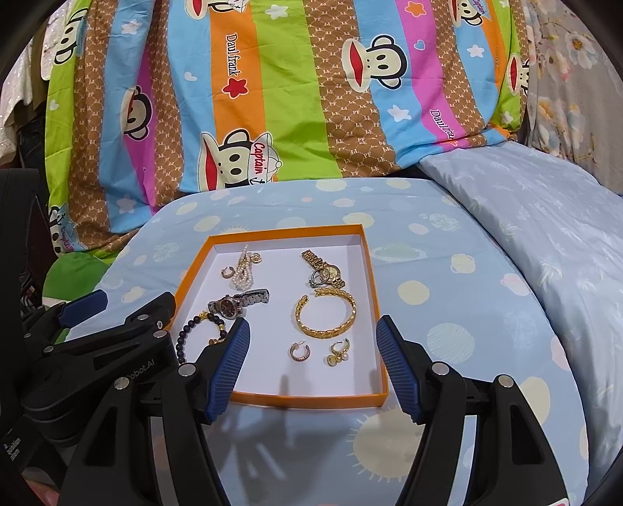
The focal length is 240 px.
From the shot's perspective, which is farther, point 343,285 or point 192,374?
point 343,285

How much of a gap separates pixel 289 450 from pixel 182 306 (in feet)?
0.614

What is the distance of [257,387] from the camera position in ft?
0.592

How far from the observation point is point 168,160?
55.3cm

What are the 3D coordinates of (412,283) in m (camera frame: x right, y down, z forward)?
(0.110, 0.024, 0.250)

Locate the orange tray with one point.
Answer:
[380,308]

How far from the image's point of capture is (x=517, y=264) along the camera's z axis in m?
0.239

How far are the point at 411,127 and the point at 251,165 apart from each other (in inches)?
16.50

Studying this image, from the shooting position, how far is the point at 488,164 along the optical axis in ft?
1.417

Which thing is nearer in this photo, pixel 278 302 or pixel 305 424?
pixel 305 424

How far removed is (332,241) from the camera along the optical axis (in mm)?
306

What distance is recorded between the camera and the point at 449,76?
0.505 m

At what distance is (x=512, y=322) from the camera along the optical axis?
0.187 metres

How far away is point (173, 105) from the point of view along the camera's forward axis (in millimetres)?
488

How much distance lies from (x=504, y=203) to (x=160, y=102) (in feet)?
2.913

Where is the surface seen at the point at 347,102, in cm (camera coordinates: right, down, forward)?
(8.9, -40.6, 51.8)

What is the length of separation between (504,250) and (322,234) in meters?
0.268

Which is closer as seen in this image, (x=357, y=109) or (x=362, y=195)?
(x=362, y=195)
